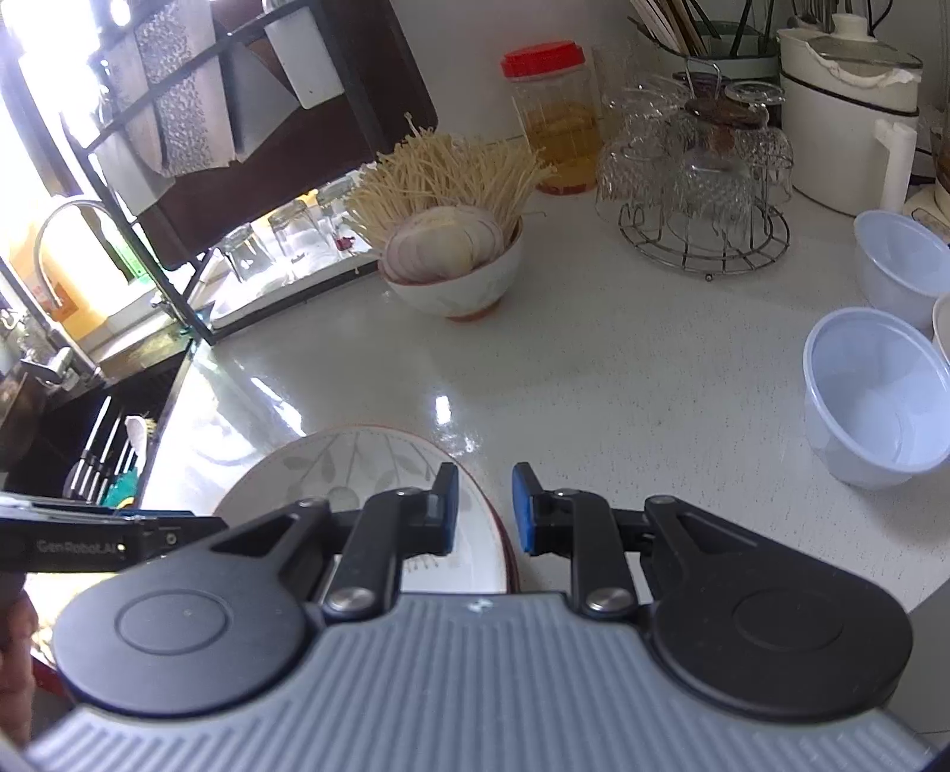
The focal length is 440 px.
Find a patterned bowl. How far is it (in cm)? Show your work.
Position in the image: (463, 299)
Opposite edges: (402, 298), (519, 263)
Apparent size = √((519 − 402)² + (298 − 263)²) = 122 px
True size ≈ 9.1 cm
Depth = focal length × true size / apparent size = 440 × 9.1 / 122 = 32.8 cm
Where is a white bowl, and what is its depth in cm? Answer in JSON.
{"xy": [852, 411], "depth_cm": 21.1}
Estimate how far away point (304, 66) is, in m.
0.299
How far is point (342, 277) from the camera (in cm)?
45.5
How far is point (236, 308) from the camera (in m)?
0.467
